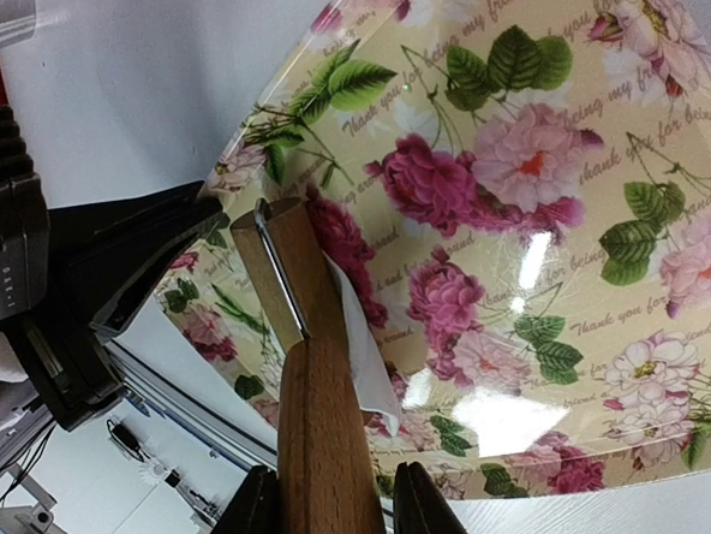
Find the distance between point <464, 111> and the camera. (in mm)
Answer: 100 mm from the camera.
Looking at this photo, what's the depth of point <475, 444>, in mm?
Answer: Approximately 183 mm.
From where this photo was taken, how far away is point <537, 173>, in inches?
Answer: The camera is 3.9 in from point <537, 173>.
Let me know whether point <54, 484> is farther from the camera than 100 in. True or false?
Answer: False.
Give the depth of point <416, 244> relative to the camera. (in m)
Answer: I'd say 0.133 m.
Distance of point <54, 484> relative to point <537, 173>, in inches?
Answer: I get 67.6 in.
